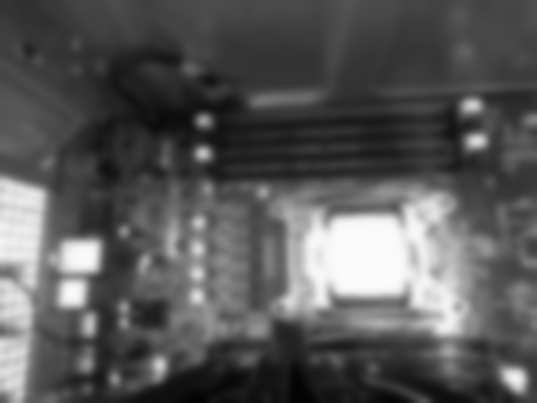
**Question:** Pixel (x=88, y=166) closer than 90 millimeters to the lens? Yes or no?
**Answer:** No

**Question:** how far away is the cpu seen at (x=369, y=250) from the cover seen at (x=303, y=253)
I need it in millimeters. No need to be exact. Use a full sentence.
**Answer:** The actual distance between the cover seen at (x=303, y=253) and the cpu seen at (x=369, y=250) is close to 35 millimeters.

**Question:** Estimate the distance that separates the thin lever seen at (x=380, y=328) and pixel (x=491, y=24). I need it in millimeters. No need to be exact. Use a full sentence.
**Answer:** From the thin lever seen at (x=380, y=328) to pixel (x=491, y=24) it is 151 millimeters.

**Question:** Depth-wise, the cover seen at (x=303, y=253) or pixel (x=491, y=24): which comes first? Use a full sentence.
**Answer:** The nearer to the camera, of the cover seen at (x=303, y=253) and pixel (x=491, y=24), is pixel (x=491, y=24).

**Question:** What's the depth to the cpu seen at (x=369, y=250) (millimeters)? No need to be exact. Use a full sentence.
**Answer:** Measured from the camera, the cpu seen at (x=369, y=250) is 176 millimeters away.

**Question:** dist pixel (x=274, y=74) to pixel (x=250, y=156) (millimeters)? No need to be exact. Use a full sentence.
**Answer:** Pixel (x=274, y=74) and pixel (x=250, y=156) sit about 48 millimeters from each other.

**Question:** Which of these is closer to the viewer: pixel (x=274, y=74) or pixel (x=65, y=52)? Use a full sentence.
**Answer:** Between pixel (x=274, y=74) and pixel (x=65, y=52), the one that comes first in depth is pixel (x=65, y=52).

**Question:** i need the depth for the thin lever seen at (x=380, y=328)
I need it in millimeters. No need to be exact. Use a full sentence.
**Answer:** Looking through the camera, the thin lever seen at (x=380, y=328) is about 174 millimeters away.

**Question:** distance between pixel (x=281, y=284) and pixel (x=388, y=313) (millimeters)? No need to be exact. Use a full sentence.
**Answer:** Pixel (x=281, y=284) and pixel (x=388, y=313) are 58 millimeters apart.

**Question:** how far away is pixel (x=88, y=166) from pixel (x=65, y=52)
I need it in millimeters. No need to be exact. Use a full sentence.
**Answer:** A string stretched from pixel (x=65, y=52) to pixel (x=88, y=166) would measure 62 millimeters.

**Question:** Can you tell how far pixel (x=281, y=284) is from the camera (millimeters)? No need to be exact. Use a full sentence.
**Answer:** The distance from the camera to pixel (x=281, y=284) comes out to 185 millimeters.

